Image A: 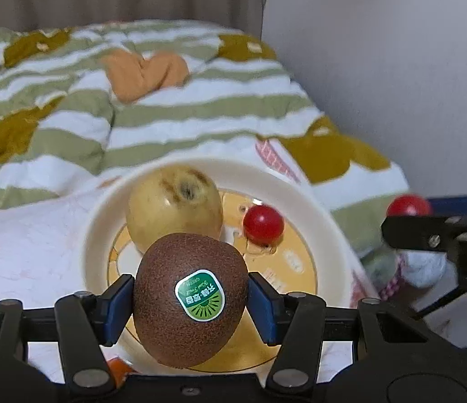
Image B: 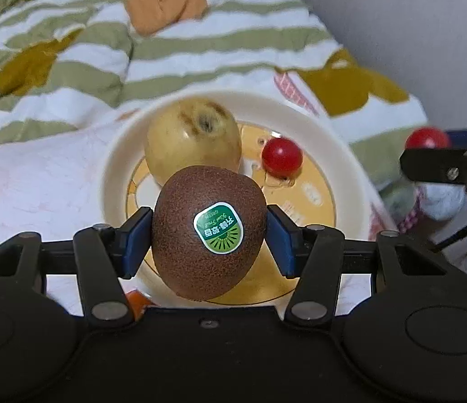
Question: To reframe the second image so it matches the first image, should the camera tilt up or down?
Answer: up

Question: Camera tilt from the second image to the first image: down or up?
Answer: up

